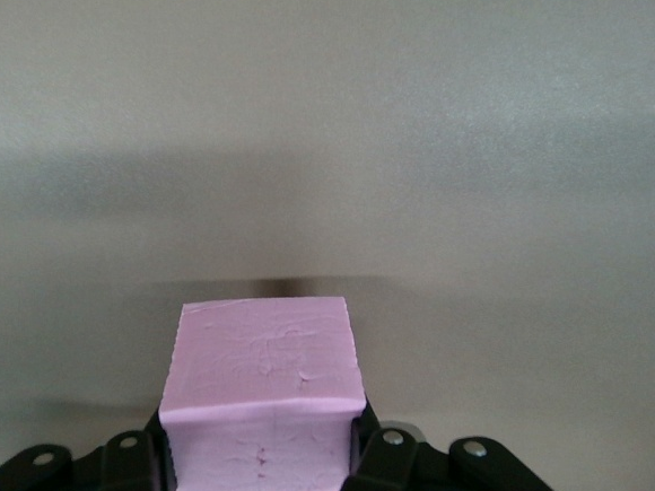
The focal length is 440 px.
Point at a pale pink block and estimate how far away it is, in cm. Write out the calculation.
Location: (264, 391)
Endpoints: (162, 401), (365, 401)
Size in the image = 365 - 162 = 203 px
True size ≈ 6.1 cm
Depth = focal length × true size / size in the image = 440 × 6.1 / 203 = 13.2 cm
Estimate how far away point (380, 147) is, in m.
0.200
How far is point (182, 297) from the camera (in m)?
0.218
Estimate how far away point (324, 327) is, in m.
0.157
